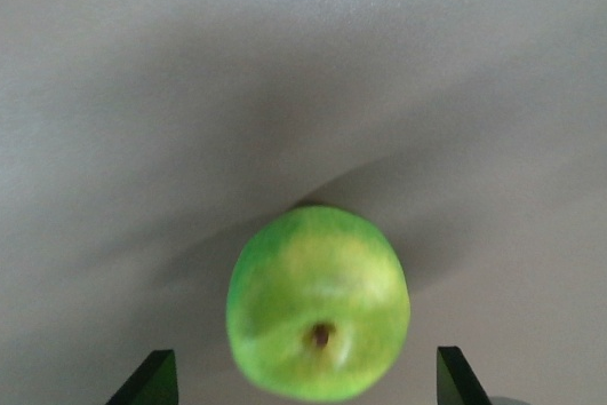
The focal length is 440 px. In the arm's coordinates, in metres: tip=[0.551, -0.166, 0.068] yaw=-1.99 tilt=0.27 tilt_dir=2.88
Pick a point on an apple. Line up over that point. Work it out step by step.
Apple: at (317, 303)
Spot straight below the gripper: (307, 340)
Error right in the image ≈ 0.005 m
Error up in the image ≈ 0.016 m
Image right, in the arm's axes = (cos(yaw), sin(yaw)) = (cos(-1.99), sin(-1.99)) = (-0.407, -0.913)
Image up, in the arm's axes = (-sin(yaw), cos(yaw)) = (0.913, -0.407)
Move = error right * image right + error up * image up = 0.005 * (-0.407, -0.913) + 0.016 * (0.913, -0.407) = (0.013, -0.011) m
Goal = tip + move = (0.551, -0.166) + (0.013, -0.011) = (0.564, -0.177) m
Length of the move = sqrt(0.013^2 + (-0.011)^2) = 0.017 m
Lined up to begin with (within 0.02 m)? 0.017 < 0.02, so yes
